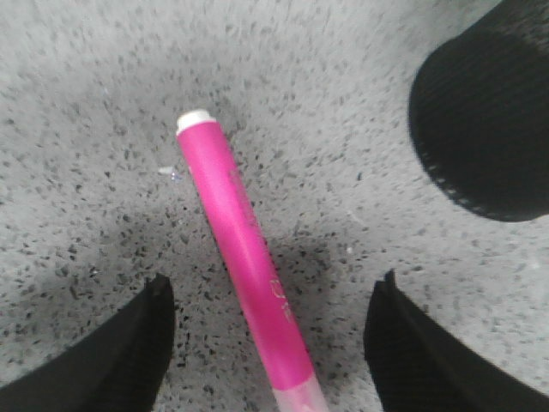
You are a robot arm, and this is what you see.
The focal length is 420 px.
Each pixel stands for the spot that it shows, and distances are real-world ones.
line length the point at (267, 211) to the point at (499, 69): 8.9 cm
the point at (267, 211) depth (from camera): 15.6 cm
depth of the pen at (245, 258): 13.9 cm
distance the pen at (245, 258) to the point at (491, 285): 10.0 cm
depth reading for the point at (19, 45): 14.9 cm
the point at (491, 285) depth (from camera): 16.8 cm
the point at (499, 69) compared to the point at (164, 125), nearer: The point at (499, 69)
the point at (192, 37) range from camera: 16.1 cm
